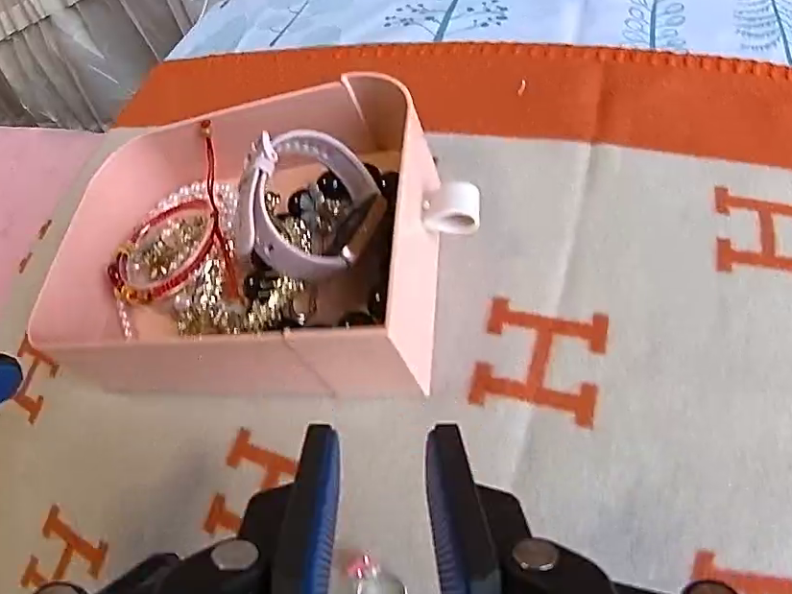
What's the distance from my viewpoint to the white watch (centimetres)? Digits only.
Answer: 21.3
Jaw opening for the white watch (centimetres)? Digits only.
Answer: 5.5
